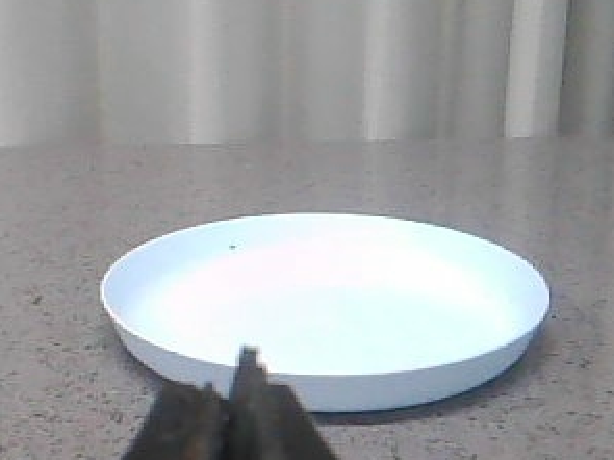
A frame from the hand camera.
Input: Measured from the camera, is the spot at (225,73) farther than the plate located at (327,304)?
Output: yes
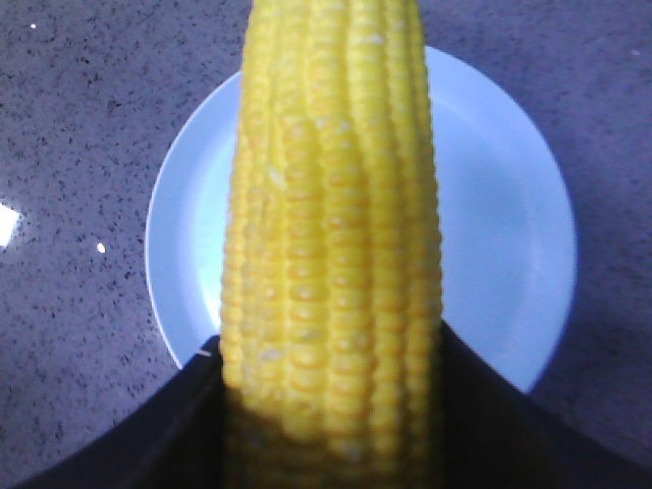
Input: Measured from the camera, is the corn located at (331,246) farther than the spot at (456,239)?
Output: no
